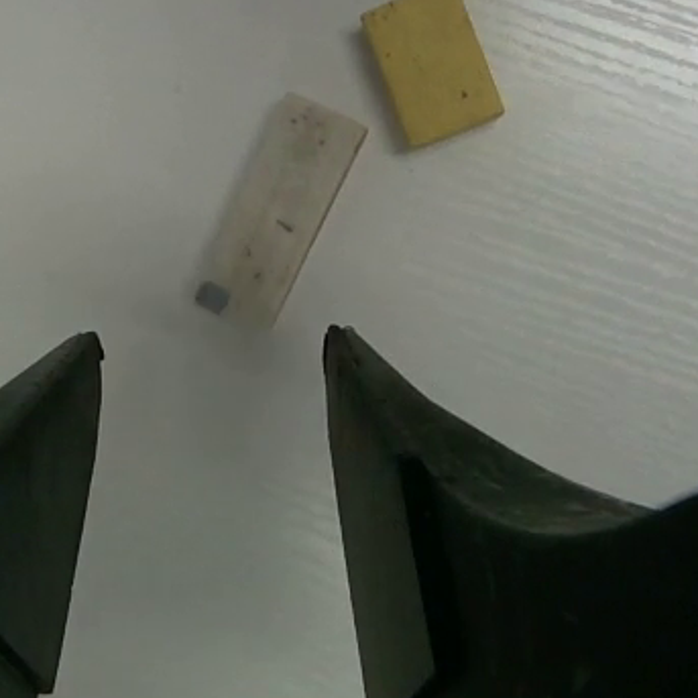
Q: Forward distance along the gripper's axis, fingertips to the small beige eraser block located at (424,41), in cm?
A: 6.6 centimeters
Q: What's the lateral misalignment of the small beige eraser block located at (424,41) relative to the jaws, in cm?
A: right by 4.6 centimeters
